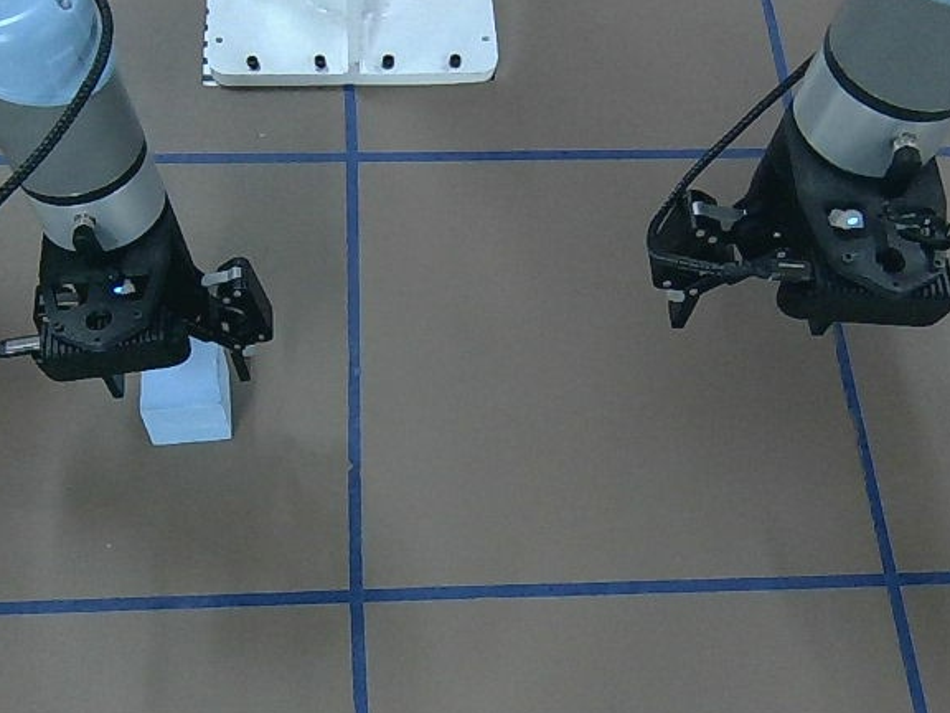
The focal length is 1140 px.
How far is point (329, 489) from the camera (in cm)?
87.1
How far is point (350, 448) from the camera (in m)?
0.89
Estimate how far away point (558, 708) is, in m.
0.81
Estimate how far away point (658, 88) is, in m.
1.05
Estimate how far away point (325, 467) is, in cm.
87.7
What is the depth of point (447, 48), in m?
1.03
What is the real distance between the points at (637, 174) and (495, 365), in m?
0.23
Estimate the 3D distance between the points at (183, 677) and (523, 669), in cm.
24.2
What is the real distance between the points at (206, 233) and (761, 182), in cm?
51.0
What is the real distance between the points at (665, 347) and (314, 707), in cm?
40.5
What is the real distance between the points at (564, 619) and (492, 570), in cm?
6.4
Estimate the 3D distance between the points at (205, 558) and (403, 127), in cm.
43.0
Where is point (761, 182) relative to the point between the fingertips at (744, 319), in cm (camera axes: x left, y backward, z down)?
2.3, 11.7, -5.9
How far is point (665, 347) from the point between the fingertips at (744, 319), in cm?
21.0
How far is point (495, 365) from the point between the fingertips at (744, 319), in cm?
24.8
